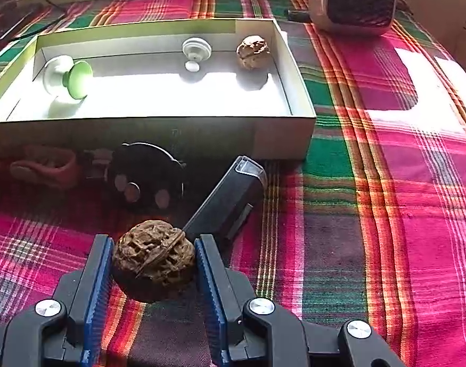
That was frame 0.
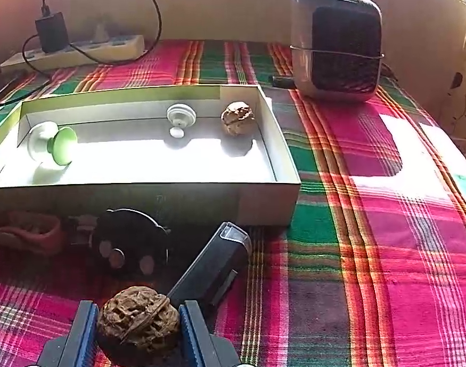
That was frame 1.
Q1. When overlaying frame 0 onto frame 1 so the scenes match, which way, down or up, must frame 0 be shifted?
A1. down

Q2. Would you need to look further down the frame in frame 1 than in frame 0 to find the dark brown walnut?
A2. yes

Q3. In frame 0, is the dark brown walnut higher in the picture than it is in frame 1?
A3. yes

